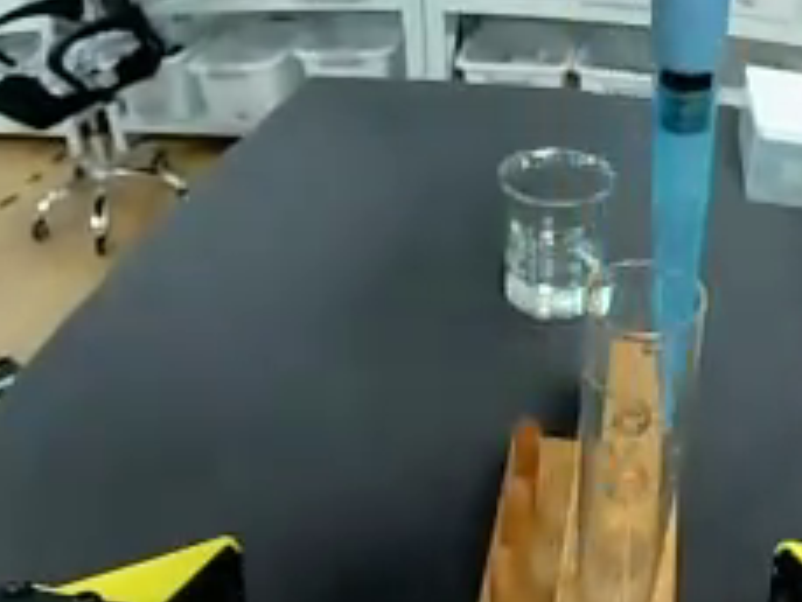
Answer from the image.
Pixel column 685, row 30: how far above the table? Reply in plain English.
Pixel column 685, row 30 is 25.1 cm above the table.
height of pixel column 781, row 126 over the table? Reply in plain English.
Pixel column 781, row 126 is 6.2 cm above the table.
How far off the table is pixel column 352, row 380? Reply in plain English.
Measured up from the table, pixel column 352, row 380 is at 0.0 cm.
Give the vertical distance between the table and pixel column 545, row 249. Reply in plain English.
Pixel column 545, row 249 is 4.9 cm above the table.
